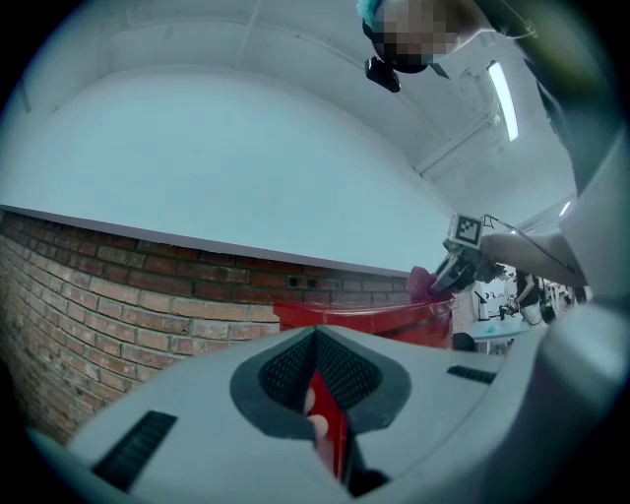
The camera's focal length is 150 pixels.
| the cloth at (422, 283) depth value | 30 centimeters. |
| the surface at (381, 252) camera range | 62 centimeters. |
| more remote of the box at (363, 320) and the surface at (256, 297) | The surface at (256, 297). |
